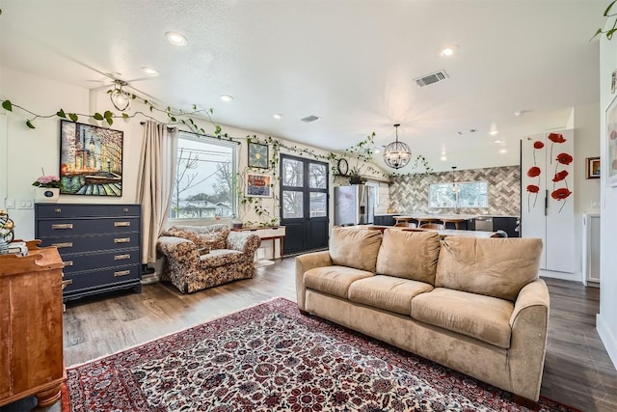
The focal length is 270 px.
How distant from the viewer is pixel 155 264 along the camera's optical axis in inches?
159

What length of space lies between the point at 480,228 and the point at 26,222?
28.0 feet

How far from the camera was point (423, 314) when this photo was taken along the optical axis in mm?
1850

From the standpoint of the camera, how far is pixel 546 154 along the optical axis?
4184mm

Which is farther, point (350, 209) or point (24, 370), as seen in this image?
point (350, 209)

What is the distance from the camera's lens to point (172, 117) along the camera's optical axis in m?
3.97

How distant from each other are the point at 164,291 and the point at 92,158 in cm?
194

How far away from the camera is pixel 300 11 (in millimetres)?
2047

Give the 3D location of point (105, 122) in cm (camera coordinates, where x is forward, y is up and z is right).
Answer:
(350, 110, -267)

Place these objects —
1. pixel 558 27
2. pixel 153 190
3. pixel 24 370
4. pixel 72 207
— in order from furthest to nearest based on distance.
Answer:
pixel 153 190, pixel 72 207, pixel 558 27, pixel 24 370

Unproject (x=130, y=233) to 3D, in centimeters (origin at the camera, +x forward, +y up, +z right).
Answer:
(335, -34, -224)

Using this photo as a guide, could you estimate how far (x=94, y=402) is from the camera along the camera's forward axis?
60.2 inches

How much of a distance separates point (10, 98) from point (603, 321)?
20.3 feet

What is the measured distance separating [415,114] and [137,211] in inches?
173

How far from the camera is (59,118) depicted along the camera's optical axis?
3.19 meters

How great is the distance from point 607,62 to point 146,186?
5117 millimetres

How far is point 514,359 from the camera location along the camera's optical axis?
153 cm

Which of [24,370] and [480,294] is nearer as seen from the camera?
[24,370]

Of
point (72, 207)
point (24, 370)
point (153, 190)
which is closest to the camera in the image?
point (24, 370)

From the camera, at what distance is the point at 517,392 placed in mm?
1516

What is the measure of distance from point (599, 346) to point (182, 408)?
311 cm

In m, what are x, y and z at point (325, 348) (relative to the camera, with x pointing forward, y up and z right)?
(2.09, -1.12, 0.13)

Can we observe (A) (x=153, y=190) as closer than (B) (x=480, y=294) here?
No
